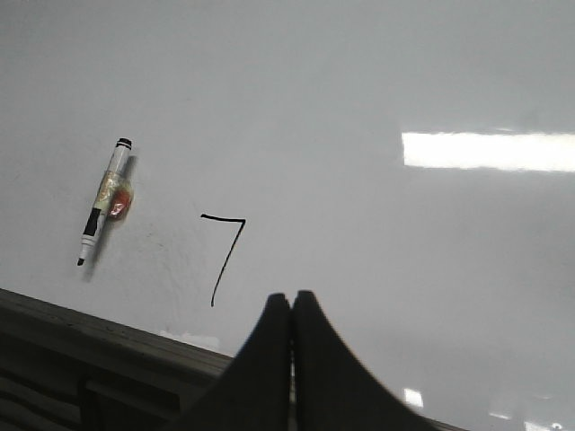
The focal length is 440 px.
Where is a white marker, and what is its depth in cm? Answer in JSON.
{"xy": [112, 179], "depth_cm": 45.6}
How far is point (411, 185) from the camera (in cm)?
36.2
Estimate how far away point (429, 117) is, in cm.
37.8
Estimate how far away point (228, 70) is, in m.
0.481
